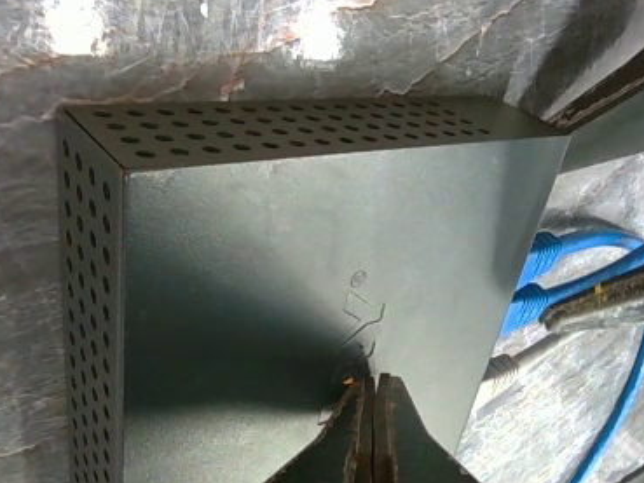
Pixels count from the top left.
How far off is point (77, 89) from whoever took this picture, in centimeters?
10.8 cm
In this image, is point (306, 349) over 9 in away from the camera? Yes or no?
no
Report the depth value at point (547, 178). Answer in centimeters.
15.0 cm
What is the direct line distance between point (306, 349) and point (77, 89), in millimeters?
58 mm
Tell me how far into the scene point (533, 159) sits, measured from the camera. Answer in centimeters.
14.3 cm
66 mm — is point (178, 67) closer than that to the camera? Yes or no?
no
